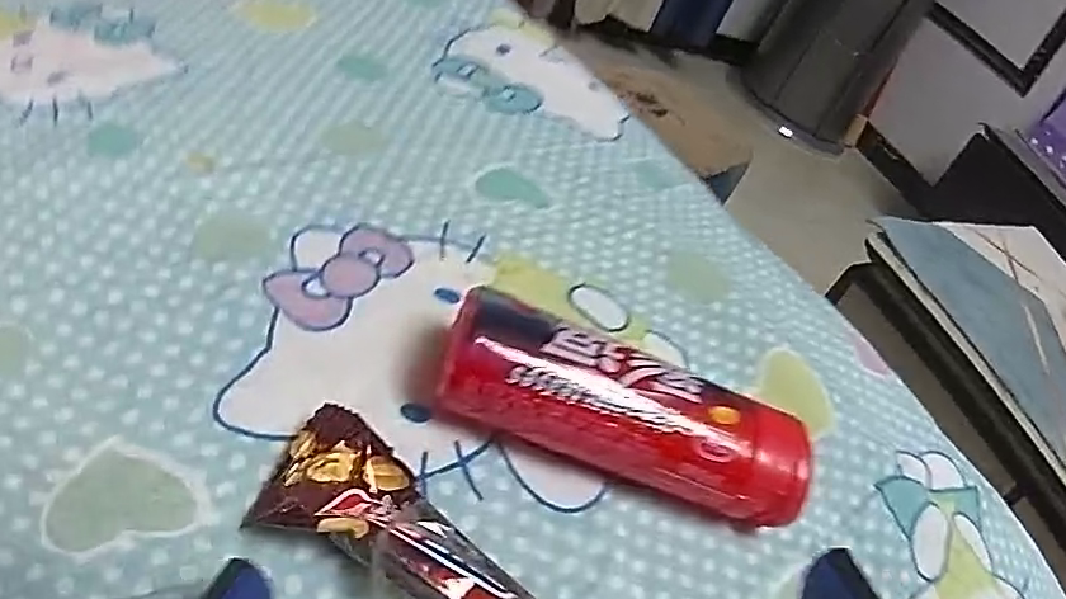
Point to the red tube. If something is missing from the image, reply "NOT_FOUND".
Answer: [622, 411]
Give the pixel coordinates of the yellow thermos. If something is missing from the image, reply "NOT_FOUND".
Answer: NOT_FOUND
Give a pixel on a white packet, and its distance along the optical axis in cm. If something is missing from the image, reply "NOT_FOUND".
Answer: NOT_FOUND
